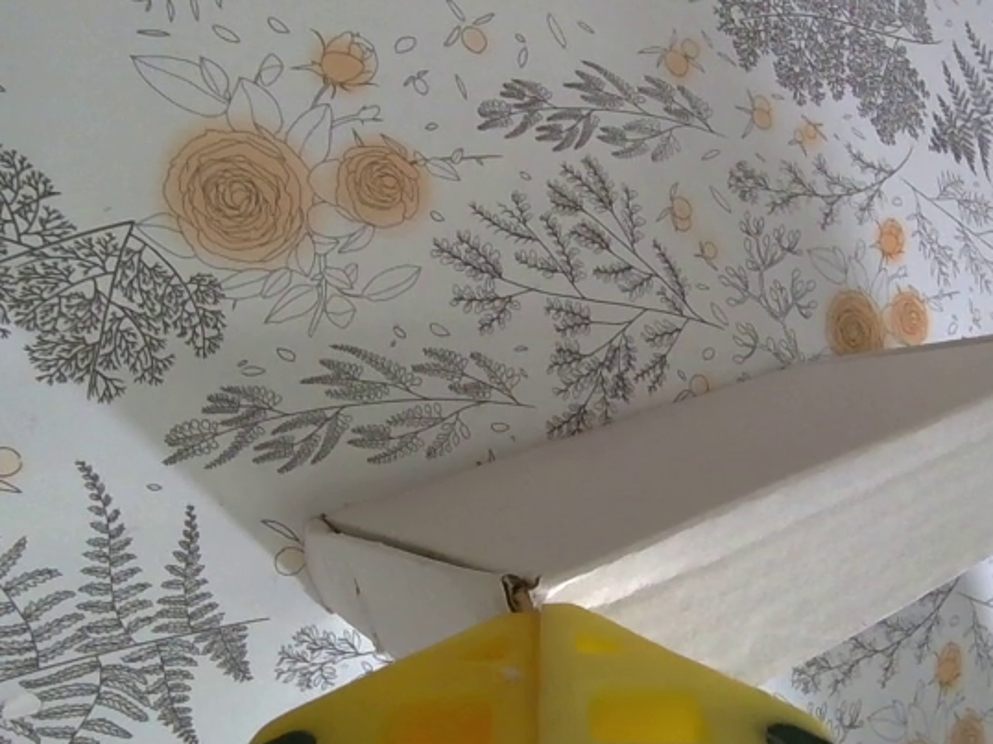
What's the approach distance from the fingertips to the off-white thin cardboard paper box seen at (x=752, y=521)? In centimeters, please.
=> 3.7
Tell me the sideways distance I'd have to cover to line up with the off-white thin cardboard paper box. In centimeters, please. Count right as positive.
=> 3.9
